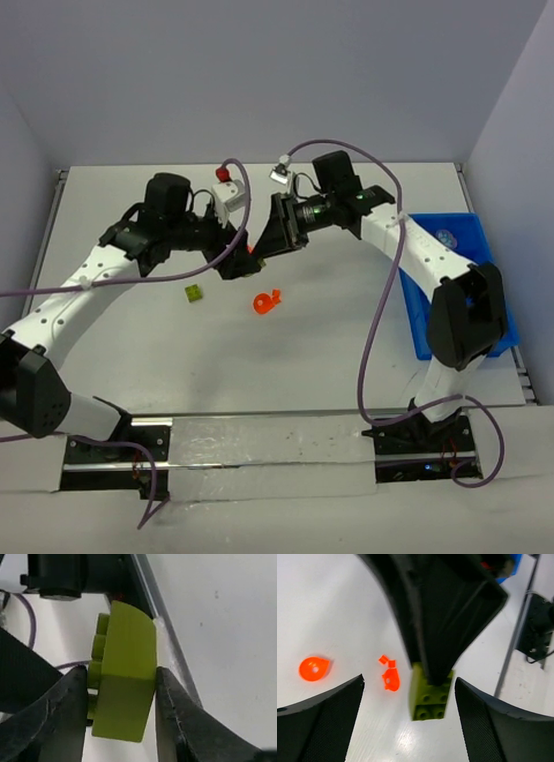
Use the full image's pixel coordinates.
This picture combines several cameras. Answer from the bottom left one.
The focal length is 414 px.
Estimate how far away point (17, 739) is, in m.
0.083
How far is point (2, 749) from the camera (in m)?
0.076
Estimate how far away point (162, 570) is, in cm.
52.0
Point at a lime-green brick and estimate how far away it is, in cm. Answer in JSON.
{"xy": [124, 673], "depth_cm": 13.7}
